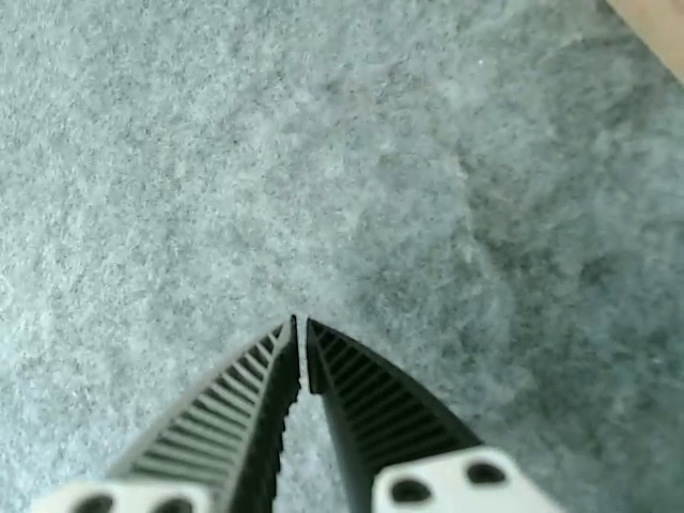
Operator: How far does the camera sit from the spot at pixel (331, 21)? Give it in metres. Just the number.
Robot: 0.162
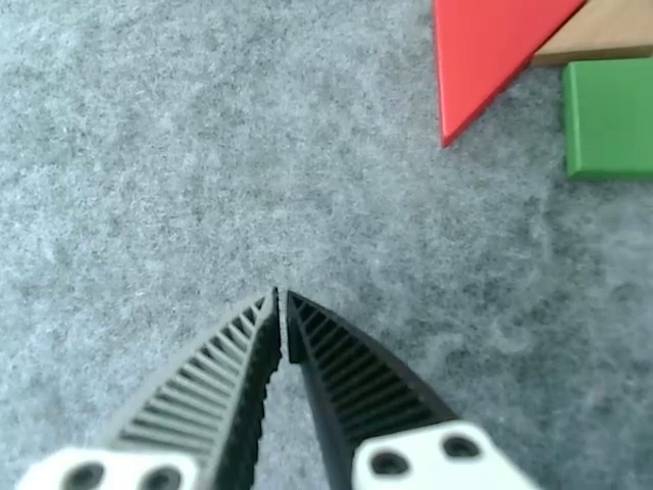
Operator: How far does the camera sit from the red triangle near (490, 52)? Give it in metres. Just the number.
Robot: 0.141
